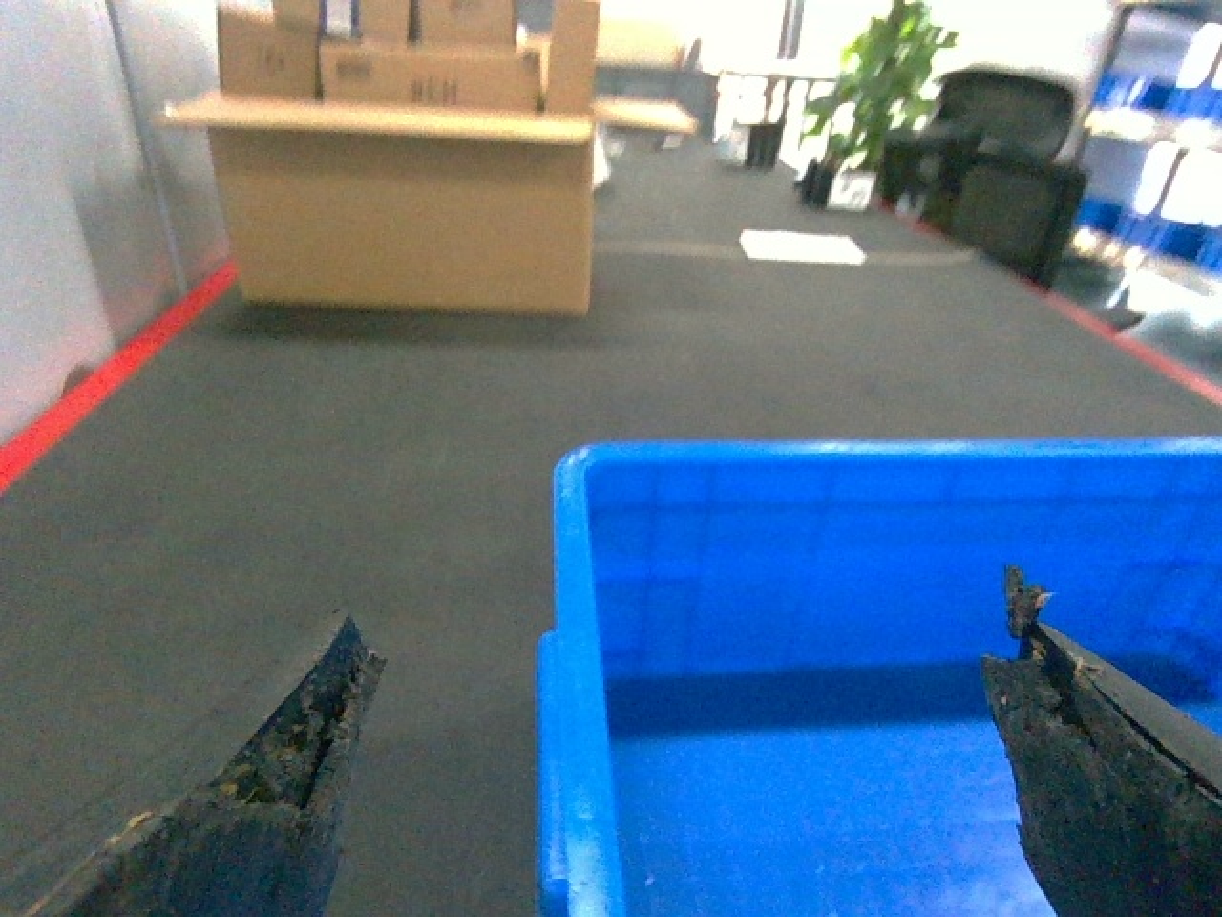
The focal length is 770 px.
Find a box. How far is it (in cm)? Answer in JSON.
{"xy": [270, 58], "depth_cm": 92.9}
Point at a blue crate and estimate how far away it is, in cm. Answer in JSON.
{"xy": [770, 740], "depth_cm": 43.9}
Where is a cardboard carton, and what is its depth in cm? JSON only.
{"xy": [575, 27], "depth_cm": 91.5}
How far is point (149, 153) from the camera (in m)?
1.002
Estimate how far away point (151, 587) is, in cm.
54.2
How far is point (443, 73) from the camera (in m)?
0.935
